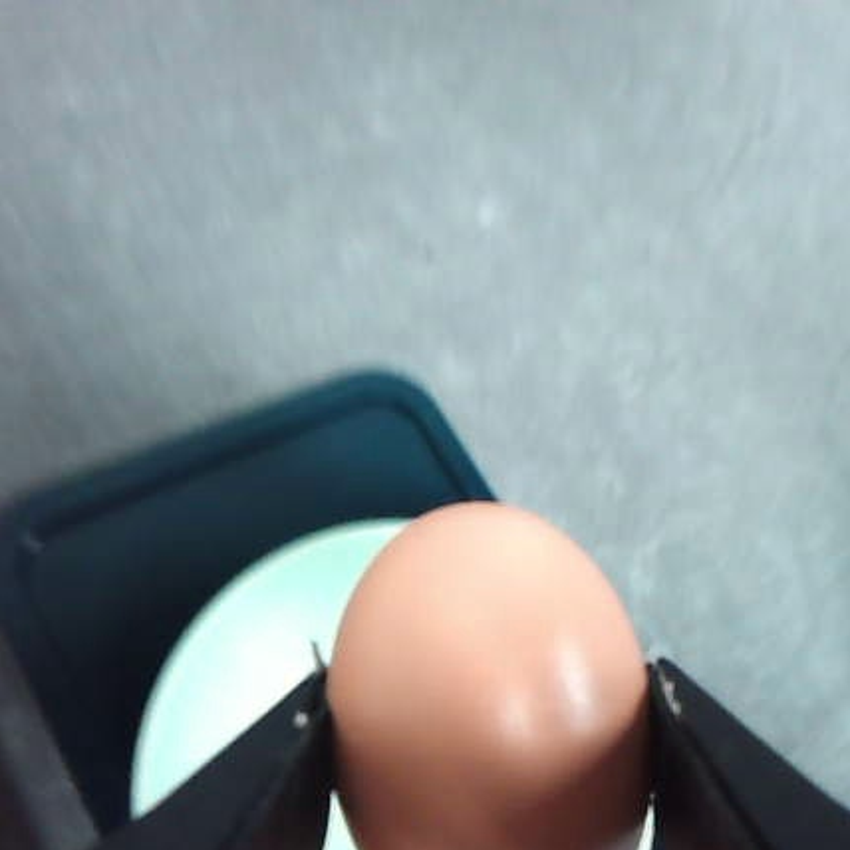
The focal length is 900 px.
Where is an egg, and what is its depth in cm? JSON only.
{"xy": [489, 674], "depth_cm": 10.5}
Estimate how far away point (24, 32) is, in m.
0.378
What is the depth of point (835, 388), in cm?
42.8
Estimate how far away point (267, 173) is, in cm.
38.4
